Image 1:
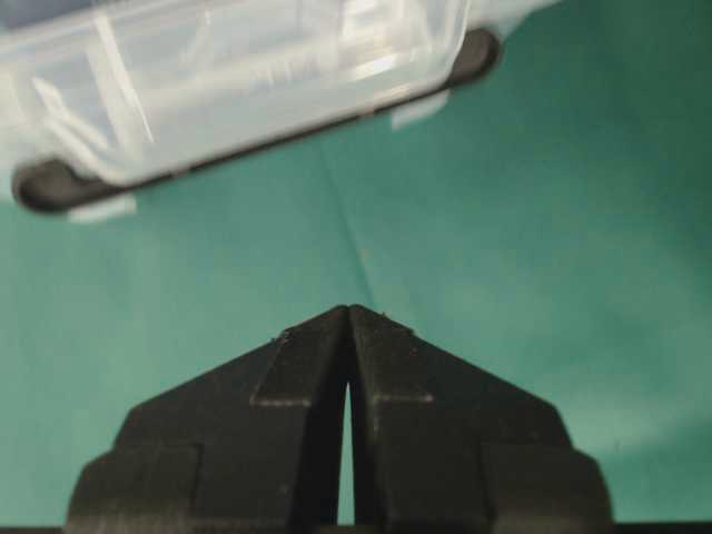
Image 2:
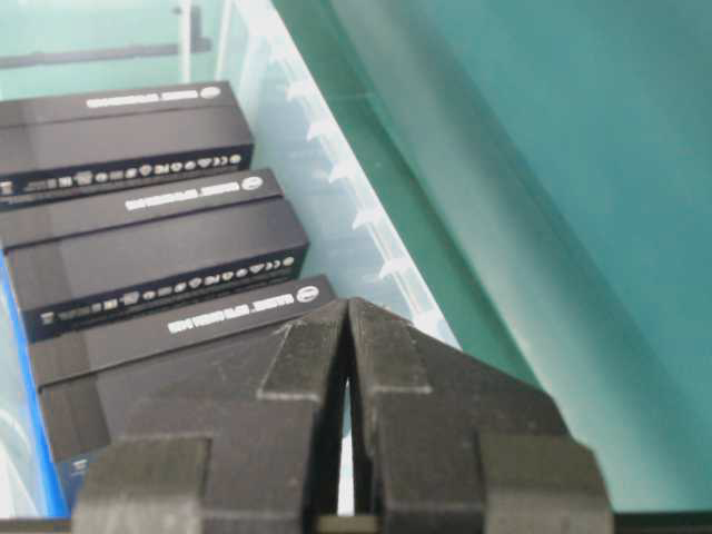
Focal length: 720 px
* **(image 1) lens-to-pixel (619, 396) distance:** 302mm.
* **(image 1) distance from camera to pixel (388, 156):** 299mm.
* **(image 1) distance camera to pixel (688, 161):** 313mm.
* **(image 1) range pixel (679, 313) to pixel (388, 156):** 141mm.
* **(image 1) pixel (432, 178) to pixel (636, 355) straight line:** 114mm.
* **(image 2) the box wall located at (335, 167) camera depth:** 361mm.
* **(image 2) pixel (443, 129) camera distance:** 591mm.
